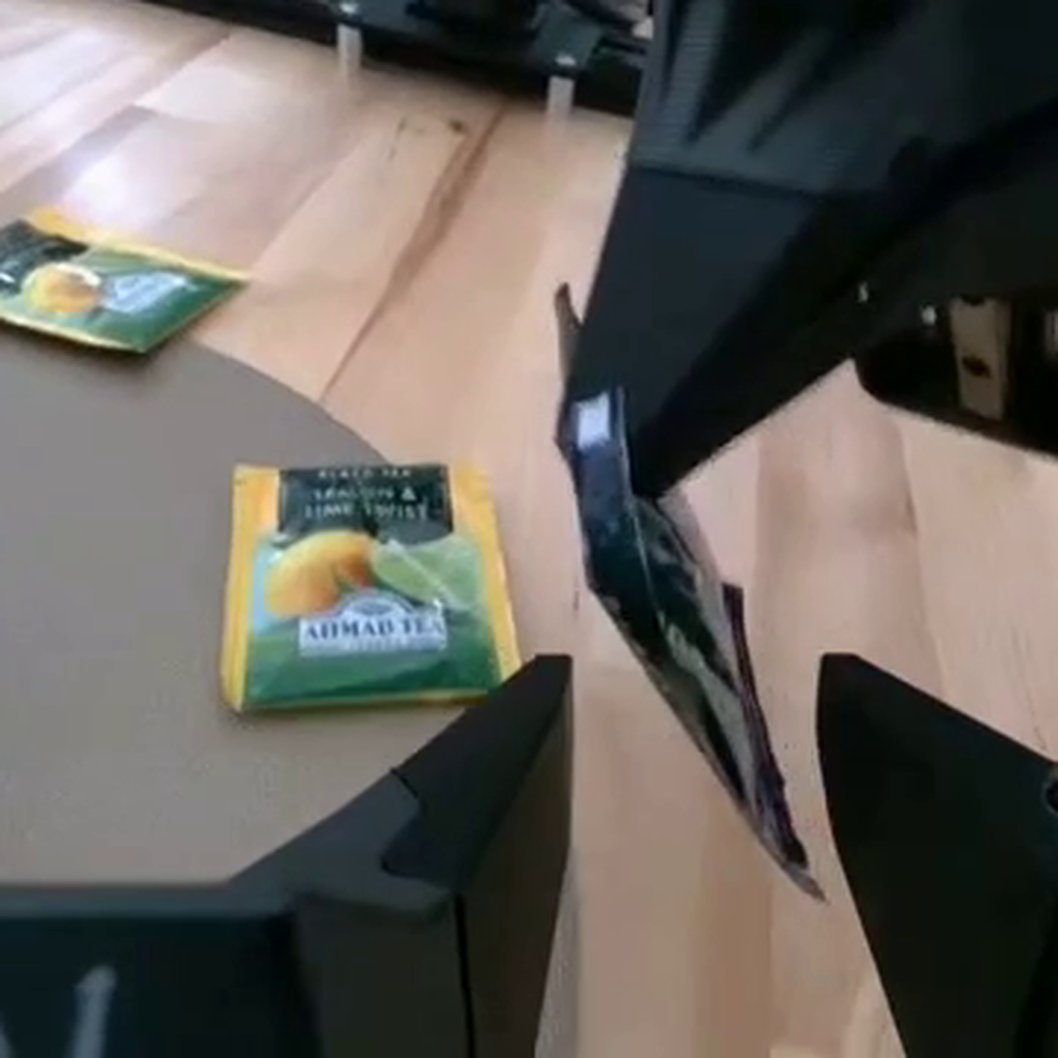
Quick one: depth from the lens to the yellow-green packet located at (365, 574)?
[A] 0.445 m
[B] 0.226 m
B
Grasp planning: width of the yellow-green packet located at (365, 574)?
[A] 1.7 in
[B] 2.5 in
B
